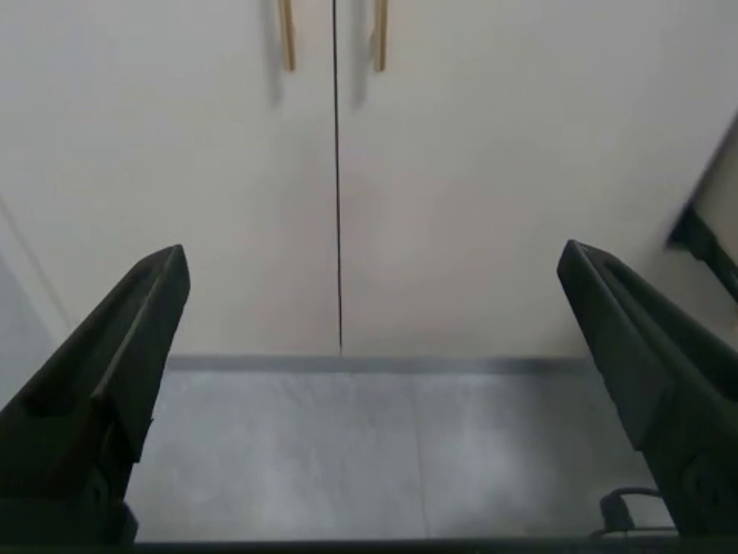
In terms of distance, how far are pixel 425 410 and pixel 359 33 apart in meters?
0.611

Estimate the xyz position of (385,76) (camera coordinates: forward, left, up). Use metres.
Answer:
(0.492, -0.014, 0.193)

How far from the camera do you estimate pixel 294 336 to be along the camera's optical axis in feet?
2.491

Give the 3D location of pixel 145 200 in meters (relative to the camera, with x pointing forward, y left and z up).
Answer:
(0.575, 0.261, 0.089)

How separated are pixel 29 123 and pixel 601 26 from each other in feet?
1.850

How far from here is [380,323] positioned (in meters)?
0.748

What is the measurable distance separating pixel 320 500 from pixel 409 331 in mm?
284

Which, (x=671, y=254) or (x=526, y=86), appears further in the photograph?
(x=671, y=254)

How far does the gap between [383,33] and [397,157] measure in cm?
14.2

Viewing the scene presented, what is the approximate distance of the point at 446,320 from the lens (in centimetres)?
75.0

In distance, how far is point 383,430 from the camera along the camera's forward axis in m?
0.834

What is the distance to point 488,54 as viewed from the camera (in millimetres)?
484

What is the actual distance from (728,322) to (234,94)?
2.453ft

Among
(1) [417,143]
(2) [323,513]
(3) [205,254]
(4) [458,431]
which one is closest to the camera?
(1) [417,143]

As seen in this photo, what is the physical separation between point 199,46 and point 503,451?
71.0 centimetres

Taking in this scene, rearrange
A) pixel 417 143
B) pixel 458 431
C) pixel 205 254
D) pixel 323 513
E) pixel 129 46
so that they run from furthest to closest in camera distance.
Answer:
pixel 458 431 > pixel 323 513 > pixel 205 254 > pixel 417 143 > pixel 129 46

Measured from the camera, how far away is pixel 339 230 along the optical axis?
622 millimetres

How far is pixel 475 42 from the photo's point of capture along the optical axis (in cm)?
47.5

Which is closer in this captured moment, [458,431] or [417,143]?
[417,143]

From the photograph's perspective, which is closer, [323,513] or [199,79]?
[199,79]

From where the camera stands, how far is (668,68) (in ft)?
1.653

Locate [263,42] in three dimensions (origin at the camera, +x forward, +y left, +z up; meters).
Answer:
(0.462, 0.098, 0.216)

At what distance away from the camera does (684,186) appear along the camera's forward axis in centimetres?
60.4
